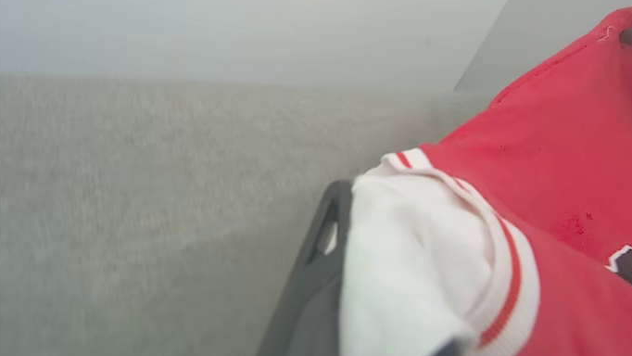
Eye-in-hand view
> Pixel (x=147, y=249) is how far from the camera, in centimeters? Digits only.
19.6
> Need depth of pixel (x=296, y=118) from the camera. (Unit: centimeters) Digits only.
28.0
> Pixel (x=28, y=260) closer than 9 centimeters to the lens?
no
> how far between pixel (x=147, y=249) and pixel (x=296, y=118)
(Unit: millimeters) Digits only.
121
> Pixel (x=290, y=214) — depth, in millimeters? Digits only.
226
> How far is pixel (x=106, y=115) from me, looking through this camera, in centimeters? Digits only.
24.1
